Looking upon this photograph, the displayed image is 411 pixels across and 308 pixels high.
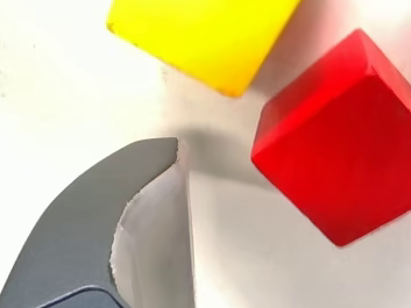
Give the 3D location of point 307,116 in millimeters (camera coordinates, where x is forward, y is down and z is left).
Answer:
(119, -9, -26)

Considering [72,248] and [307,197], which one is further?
[307,197]

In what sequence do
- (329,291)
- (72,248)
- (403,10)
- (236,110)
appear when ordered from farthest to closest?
1. (329,291)
2. (236,110)
3. (403,10)
4. (72,248)

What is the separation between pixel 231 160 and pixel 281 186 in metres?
0.049

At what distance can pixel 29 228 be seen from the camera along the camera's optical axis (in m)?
0.217

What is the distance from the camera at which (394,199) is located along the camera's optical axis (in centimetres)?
12.4

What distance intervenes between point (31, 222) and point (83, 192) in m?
0.136

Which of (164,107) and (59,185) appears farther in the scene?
(59,185)

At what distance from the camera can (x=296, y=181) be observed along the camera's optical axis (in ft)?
0.419

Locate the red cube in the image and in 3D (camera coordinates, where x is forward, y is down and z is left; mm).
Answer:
(357, 136), at (118, -4, -39)

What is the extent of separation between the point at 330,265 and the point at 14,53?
0.503ft

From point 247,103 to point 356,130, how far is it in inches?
2.10

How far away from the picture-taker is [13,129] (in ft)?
0.624

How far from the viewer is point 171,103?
170 millimetres

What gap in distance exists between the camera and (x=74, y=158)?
191 millimetres

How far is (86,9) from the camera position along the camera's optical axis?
0.159 metres

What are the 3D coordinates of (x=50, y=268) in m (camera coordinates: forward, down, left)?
(0.077, 0.020, 0.027)

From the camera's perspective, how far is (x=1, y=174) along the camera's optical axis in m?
0.204
